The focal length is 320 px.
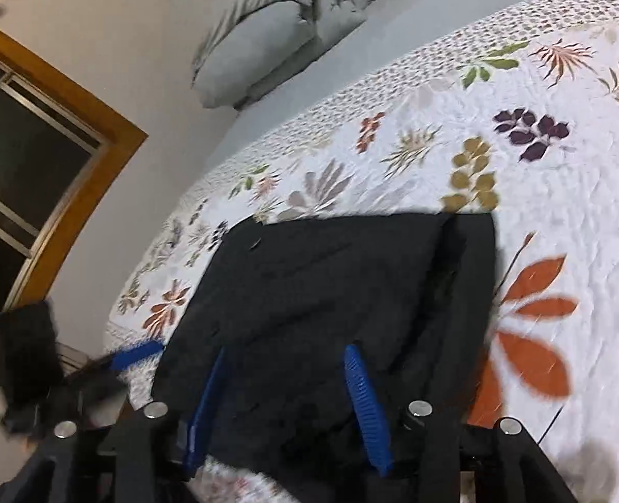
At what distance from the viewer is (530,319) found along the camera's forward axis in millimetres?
153

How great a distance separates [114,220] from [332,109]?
4.704 ft

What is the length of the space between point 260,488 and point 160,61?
2365 mm

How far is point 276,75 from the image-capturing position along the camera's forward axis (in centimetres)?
115.3

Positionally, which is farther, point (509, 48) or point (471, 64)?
point (471, 64)

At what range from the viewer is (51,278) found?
1.24m

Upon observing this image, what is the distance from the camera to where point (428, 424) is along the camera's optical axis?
6.9 cm

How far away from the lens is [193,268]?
0.65 m

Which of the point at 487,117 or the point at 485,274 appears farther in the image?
the point at 487,117

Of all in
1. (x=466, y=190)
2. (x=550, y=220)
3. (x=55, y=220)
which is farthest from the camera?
(x=55, y=220)

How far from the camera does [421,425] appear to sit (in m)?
0.07

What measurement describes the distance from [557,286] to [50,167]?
2.08 meters

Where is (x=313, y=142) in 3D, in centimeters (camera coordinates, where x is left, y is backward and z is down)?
(-1.1, -61.2, -22.0)

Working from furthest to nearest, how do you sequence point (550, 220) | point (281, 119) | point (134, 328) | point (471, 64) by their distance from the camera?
point (281, 119) → point (134, 328) → point (471, 64) → point (550, 220)

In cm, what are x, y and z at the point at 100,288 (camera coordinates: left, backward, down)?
(110.9, -140.3, 18.7)

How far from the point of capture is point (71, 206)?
1357mm

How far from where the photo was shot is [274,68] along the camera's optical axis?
1.12m

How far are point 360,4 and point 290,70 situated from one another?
1.415ft

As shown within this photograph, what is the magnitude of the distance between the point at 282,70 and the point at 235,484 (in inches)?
51.57

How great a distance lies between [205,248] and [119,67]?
70.20 inches

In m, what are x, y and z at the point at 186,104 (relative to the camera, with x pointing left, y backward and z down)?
(0.815, -1.862, -1.014)

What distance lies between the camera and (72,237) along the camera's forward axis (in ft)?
4.41

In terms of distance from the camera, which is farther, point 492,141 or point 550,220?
point 492,141
